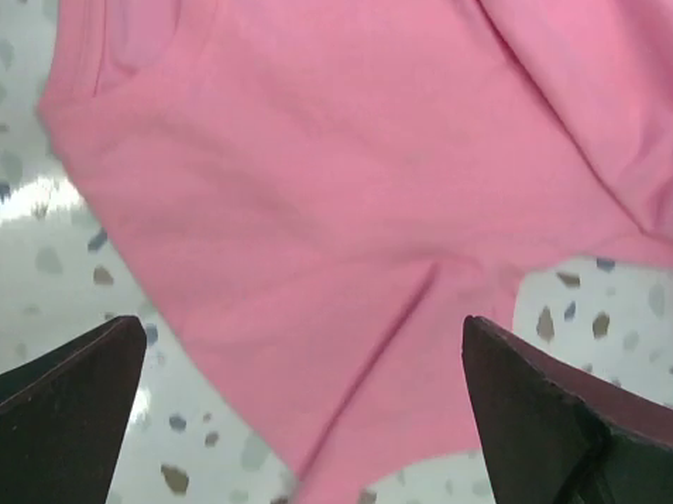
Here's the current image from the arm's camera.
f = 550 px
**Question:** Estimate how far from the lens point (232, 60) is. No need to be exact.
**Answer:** Roughly 30 cm.

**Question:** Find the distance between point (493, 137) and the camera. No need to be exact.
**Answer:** 33 cm, roughly.

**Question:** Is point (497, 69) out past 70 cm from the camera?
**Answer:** Nope.

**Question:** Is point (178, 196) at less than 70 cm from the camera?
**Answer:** Yep.

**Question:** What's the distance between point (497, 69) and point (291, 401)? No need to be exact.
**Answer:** About 23 cm.

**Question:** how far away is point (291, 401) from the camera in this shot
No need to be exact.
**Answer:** Roughly 31 cm.

